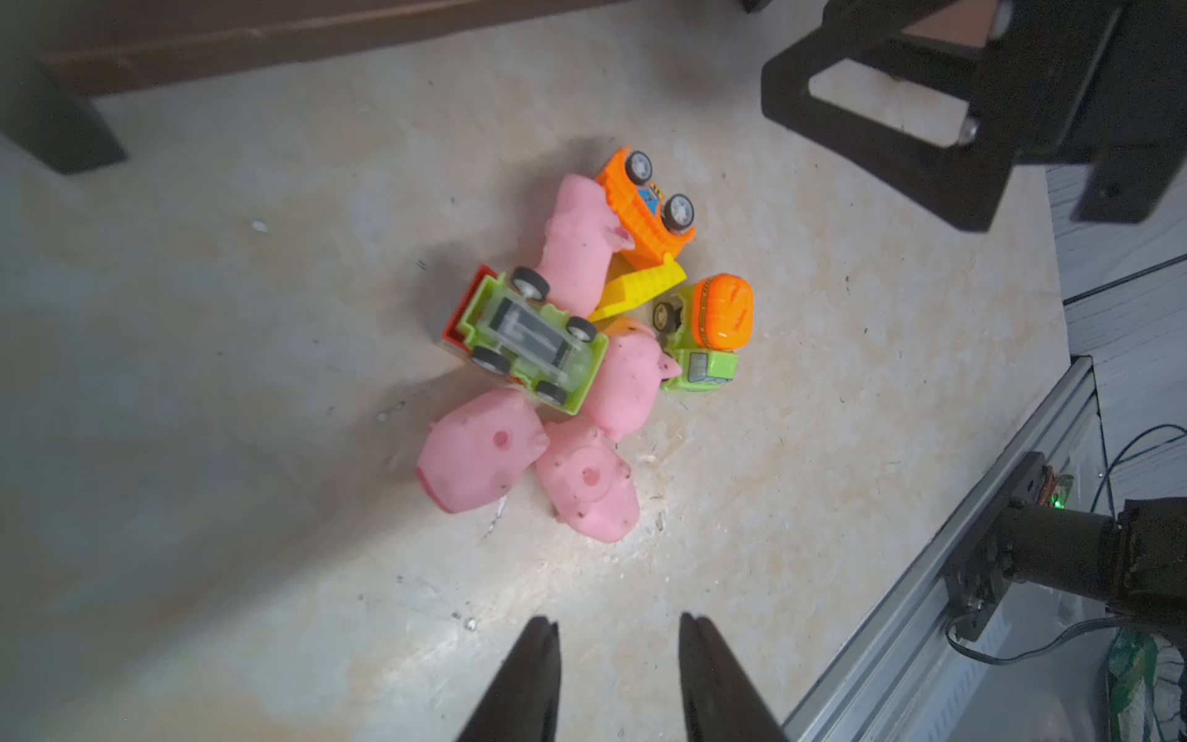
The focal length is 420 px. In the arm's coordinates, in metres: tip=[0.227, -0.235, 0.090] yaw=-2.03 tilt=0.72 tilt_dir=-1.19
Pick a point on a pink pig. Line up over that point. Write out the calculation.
Pink pig: pixel (587, 235)
Going straight down, the gripper lands at: (504, 531)
Error right in the image ≈ 0.018 m
Error up in the image ≈ 0.101 m
Image right, in the arm's axes = (cos(yaw), sin(yaw)) = (cos(-2.03), sin(-2.03)) = (-0.443, -0.896)
Image up, in the arm's axes = (-sin(yaw), cos(yaw)) = (0.896, -0.443)
Move = error right × image right + error up × image up = 0.018 × (-0.443, -0.896) + 0.101 × (0.896, -0.443) = (0.083, -0.061) m
Goal = tip + move = (0.227, -0.235) + (0.083, -0.061) = (0.310, -0.296) m
Distance to move = √(0.083² + (-0.061)²) = 0.103 m
Already lined up (within 0.02 m)? 0.103 ≥ 0.02, so no
